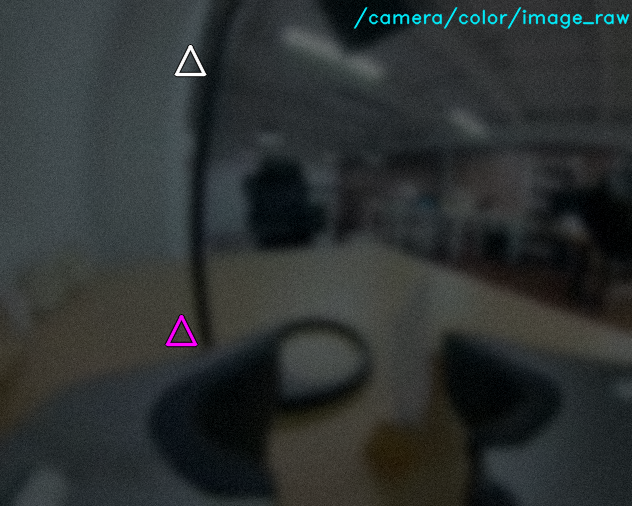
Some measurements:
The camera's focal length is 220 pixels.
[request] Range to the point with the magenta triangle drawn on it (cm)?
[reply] 28.9
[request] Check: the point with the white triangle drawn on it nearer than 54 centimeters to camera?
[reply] Nope
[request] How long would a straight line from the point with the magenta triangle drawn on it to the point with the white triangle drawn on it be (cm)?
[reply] 135.8
